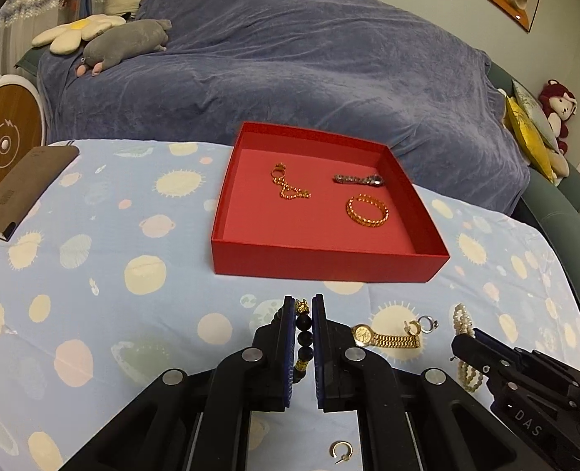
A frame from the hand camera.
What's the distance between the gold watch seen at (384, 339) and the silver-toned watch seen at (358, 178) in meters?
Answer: Just about 0.249 m.
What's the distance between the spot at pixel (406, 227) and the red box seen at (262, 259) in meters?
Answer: Just about 0.212 m.
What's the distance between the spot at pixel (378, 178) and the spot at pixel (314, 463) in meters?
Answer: Just about 0.386 m.
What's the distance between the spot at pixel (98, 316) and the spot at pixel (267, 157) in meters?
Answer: Just about 0.319 m.
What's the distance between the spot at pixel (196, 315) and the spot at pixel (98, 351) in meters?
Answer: Just about 0.101 m.
